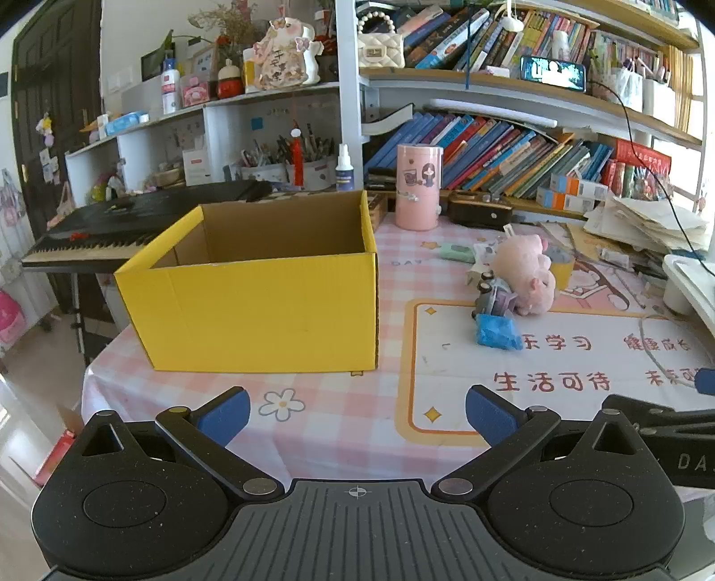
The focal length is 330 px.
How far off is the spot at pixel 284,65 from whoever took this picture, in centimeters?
57.1cm
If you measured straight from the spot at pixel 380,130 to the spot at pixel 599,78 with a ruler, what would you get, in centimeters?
55.2cm
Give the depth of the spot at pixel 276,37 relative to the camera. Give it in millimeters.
536mm
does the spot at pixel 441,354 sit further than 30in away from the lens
No
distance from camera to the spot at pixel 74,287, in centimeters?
90.5cm
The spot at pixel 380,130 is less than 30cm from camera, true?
No
